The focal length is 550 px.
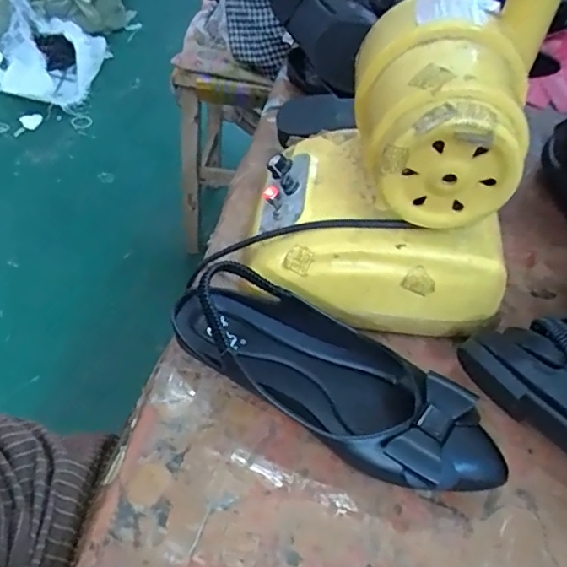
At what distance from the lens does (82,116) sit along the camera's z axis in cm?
183.5

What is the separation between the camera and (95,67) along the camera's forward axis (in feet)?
6.738

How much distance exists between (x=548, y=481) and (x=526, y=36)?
31.4 cm

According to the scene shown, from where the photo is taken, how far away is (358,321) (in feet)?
1.470

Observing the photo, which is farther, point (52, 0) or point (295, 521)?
point (52, 0)

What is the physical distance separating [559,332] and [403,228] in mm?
133

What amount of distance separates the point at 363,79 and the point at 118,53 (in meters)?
2.280

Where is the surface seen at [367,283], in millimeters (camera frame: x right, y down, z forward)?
(65, 0, 421)

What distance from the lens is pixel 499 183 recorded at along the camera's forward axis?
358mm

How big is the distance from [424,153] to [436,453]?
0.635ft

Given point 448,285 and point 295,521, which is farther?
point 448,285

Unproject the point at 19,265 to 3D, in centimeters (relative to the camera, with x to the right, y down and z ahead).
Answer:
(-68.1, -4.7, 140.8)

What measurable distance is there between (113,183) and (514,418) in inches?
58.37

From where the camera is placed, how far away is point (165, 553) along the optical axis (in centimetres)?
33.5

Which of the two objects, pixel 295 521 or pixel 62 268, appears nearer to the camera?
pixel 295 521

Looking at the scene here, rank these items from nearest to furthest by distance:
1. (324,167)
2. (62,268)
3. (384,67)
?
(384,67) → (324,167) → (62,268)

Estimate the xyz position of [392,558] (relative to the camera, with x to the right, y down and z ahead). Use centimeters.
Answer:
(6.8, 17.2, 34.1)

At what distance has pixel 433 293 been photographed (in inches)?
16.41

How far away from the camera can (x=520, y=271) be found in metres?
0.516

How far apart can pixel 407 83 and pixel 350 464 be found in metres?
0.258

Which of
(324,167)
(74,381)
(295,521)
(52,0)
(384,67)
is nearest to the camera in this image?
(295,521)

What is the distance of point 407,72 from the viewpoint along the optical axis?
36.3cm

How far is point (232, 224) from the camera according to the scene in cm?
51.6
